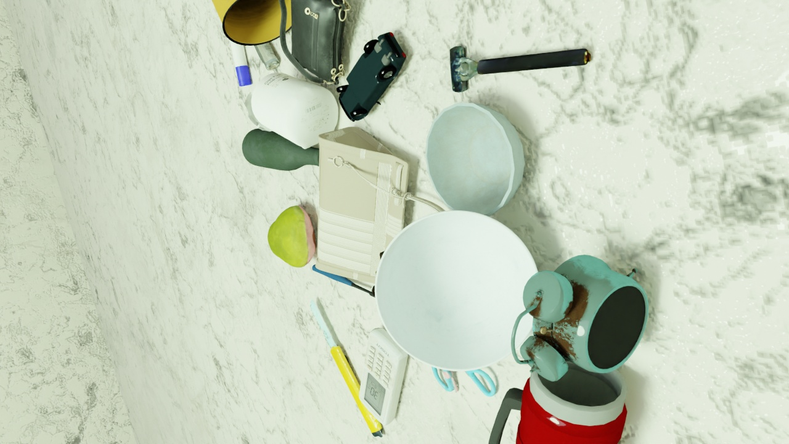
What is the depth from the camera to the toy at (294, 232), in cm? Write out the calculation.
Edge pixels: (297, 205), (297, 267)
Actual span across the view ≈ 9.1 cm
Span in pixels = 267 − 205 = 62 px
Focal length ≈ 570 px
Depth = focal length × actual span / span in pixels = 570 × 9.1 / 62 = 83.7 cm
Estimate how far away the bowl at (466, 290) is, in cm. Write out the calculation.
Edge pixels: (377, 271), (537, 271)
Actual span across the view ≈ 15.0 cm
Span in pixels = 537 − 377 = 160 px
Depth = focal length × actual span / span in pixels = 570 × 15.0 / 160 = 53.4 cm
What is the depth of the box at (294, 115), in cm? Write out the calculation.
Edge pixels: (251, 85), (336, 127)
Actual span across the view ≈ 12.1 cm
Span in pixels = √((336 − 251)² + (127 − 85)²) = 95 px
Depth = focal length × actual span / span in pixels = 570 × 12.1 / 95 = 72.6 cm
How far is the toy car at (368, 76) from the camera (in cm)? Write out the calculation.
Edge pixels: (393, 34), (347, 116)
Actual span across the view ≈ 10.2 cm
Span in pixels = √((393 − 347)² + (116 − 34)²) = 94 px
Depth = focal length × actual span / span in pixels = 570 × 10.2 / 94 = 61.9 cm
